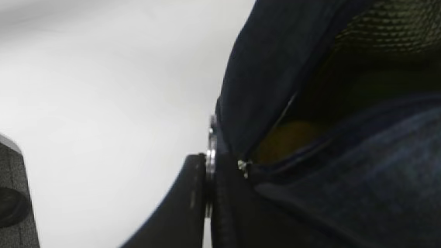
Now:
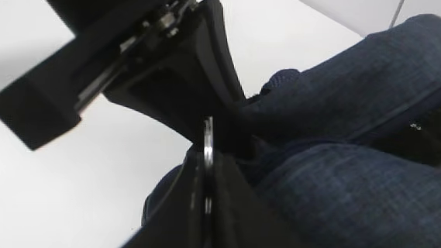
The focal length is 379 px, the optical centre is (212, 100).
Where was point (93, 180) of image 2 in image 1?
[150, 108]
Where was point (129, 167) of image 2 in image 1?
[187, 94]
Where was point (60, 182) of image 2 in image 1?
[116, 110]
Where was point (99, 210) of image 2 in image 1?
[157, 137]
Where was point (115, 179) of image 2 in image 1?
[172, 106]
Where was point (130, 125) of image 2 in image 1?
[187, 51]
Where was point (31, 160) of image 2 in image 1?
[86, 89]
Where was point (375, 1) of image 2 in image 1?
out of view
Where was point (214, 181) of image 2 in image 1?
on the gripper
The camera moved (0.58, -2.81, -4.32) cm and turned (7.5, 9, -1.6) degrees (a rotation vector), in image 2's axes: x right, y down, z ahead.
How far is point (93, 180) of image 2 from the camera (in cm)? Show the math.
Match in image 1: (150, 108)
Lens distortion: small
Without the rotation = (150, 108) rotated by (-7.5, -9, 1.6) degrees = (85, 157)
Shift in y = 157 − 180 = -23 px
Pixels from centre = 157 − 100 = 57 px
Depth = (focal length × move down − pixels from centre × move ahead) ÷ shift = (379 × (-2.81) − 57 × (-4.32)) ÷ (-23) = (-1064.99 − (-246.24)) ÷ (-23) = -818.75 ÷ (-23) = 35.6 cm
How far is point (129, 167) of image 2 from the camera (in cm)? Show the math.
Match in image 1: (187, 94)
Lens distortion: small
Without the rotation = (187, 94) rotated by (-7.5, -9, 1.6) degrees = (125, 143)
Shift in y = 143 − 167 = -24 px
Pixels from centre = 143 − 100 = 43 px
Depth = (focal length × move down − pixels from centre × move ahead) ÷ shift = (379 × (-2.81) − 43 × (-4.32)) ÷ (-24) = (-1064.99 − (-185.76)) ÷ (-24) = -879.23 ÷ (-24) = 36.6 cm
